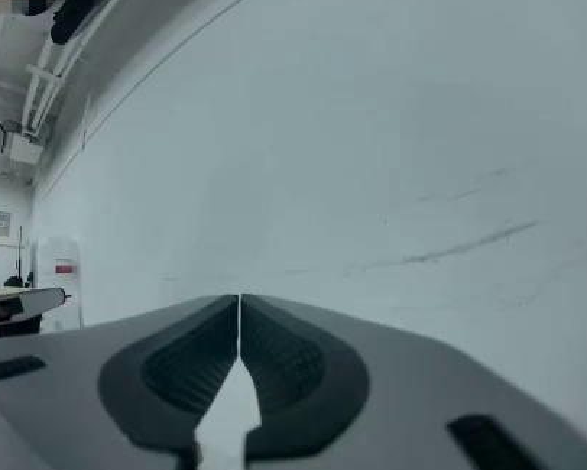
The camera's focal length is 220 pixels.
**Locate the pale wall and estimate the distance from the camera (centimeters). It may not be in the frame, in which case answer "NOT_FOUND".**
(427, 110), 38.0 centimeters

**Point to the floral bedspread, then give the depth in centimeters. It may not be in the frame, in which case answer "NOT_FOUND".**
NOT_FOUND

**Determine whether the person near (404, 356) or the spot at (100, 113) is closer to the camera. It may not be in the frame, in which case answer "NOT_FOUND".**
NOT_FOUND

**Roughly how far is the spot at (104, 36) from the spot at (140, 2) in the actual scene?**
roughly 70.8 centimeters

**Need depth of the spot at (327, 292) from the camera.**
Close to 47.4 centimeters.

